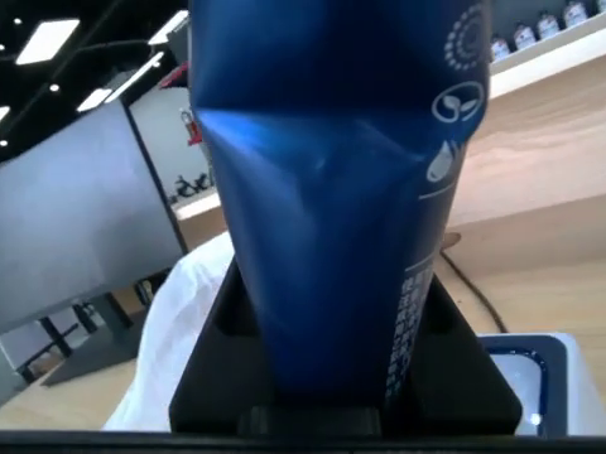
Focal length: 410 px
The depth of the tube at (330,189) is 1.9 inches.
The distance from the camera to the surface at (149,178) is 25.4 inches.
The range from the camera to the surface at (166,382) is 16.2 inches.
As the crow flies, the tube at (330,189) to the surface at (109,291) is 29.6 inches.
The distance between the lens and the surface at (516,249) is 17.6 inches.
